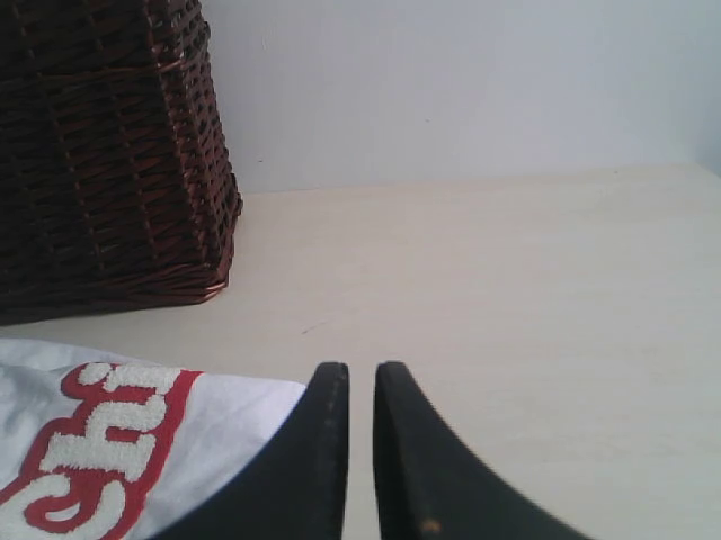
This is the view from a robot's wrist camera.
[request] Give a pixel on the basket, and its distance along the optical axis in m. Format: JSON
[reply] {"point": [100, 145], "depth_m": 0.430}
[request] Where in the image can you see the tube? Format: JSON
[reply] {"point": null}
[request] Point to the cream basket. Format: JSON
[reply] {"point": null}
